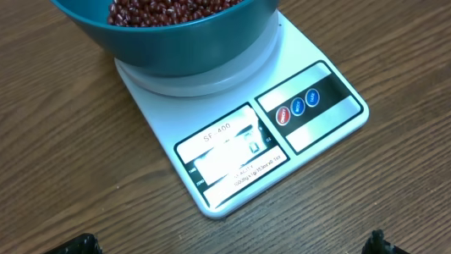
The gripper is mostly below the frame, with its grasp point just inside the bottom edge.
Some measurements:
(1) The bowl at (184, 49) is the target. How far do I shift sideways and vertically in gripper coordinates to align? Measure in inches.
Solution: You'd move 1.1 inches left and 2.2 inches up.
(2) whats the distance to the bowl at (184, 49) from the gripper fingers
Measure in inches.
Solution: Estimated at 4.6 inches.
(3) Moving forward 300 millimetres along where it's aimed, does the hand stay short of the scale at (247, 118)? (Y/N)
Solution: N.
